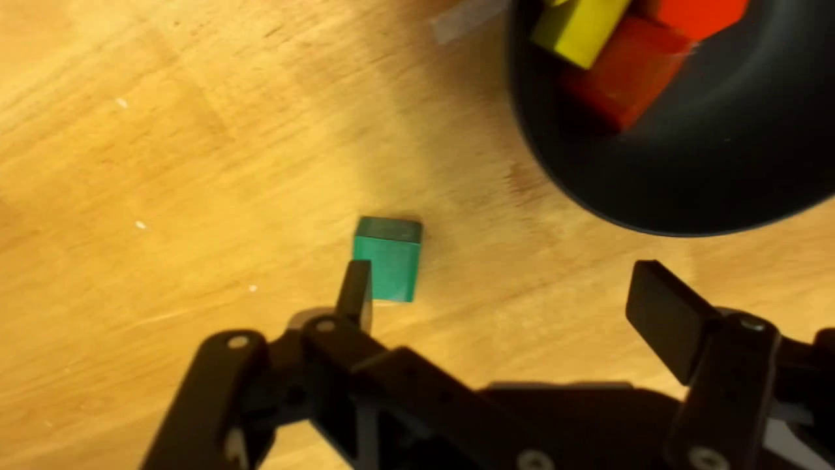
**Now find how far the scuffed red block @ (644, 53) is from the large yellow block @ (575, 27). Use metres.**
0.035 m

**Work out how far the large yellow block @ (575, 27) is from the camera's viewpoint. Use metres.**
0.197 m

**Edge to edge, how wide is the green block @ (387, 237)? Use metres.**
0.036 m

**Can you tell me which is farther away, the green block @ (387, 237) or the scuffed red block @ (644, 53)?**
The green block

